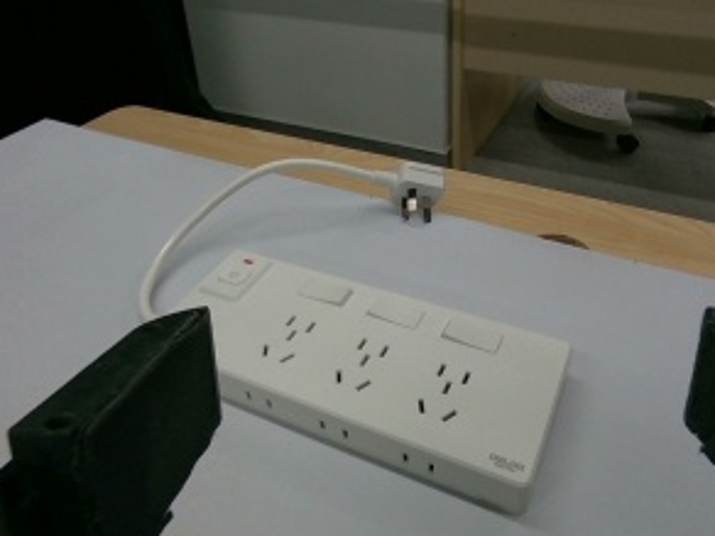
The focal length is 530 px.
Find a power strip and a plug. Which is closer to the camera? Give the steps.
Power strip: pixel (419, 385), depth ≈ 25.3 cm
Plug: pixel (419, 177), depth ≈ 38.3 cm
Depths: 25.3 < 38.3
Answer: power strip
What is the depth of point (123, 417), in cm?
6.6
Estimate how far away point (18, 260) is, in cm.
38.4
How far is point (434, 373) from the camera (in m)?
0.259
